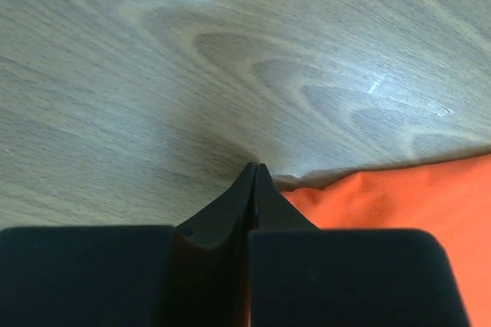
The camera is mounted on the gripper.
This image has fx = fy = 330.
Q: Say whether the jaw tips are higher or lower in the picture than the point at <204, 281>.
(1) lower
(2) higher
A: 2
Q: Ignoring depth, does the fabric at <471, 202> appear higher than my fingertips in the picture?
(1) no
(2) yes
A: 1
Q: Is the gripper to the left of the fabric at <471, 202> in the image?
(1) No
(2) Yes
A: 2
